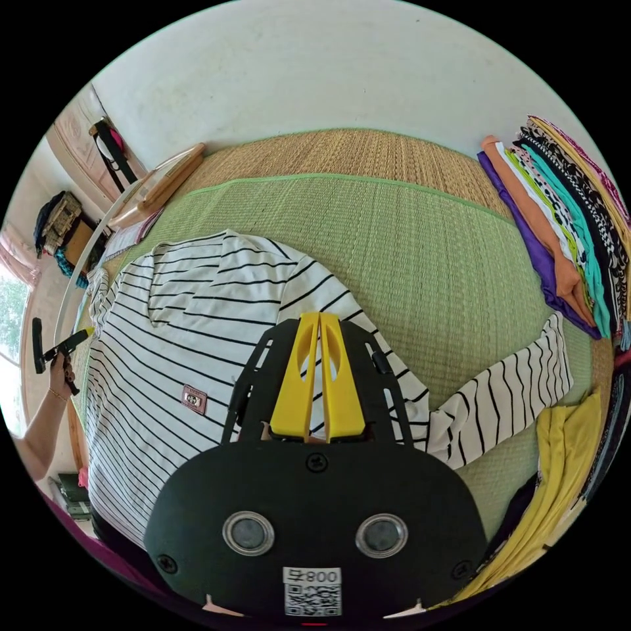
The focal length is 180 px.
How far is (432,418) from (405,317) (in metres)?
0.12

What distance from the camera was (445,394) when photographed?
6.89 inches

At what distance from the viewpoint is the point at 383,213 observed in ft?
0.85

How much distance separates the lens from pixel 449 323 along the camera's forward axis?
19.8 cm

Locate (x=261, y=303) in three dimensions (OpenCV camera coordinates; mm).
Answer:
(-73, -22, 227)

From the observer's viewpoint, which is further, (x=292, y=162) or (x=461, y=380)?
(x=292, y=162)

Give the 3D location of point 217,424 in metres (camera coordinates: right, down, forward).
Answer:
(-0.128, 0.131, 0.192)

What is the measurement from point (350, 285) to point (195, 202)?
47.3 cm

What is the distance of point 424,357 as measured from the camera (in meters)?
0.19

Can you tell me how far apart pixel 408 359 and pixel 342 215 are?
9.38 inches

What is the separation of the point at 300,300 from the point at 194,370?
178mm

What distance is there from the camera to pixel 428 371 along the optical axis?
18.6 cm

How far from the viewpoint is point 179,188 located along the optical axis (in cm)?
43.0

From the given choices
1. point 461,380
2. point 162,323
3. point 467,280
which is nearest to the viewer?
point 461,380

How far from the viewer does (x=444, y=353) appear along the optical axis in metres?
0.19

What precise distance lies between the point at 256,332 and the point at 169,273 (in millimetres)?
254

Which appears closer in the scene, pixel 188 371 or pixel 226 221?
pixel 188 371

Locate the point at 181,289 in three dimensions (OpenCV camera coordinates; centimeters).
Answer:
(-23.8, -5.6, 26.5)

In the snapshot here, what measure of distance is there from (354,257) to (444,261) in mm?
136

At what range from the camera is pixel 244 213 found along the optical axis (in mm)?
307

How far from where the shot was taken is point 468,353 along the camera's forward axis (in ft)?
0.60

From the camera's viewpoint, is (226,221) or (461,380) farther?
(226,221)

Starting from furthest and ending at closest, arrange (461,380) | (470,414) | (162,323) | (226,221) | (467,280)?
(226,221) → (162,323) → (467,280) → (461,380) → (470,414)
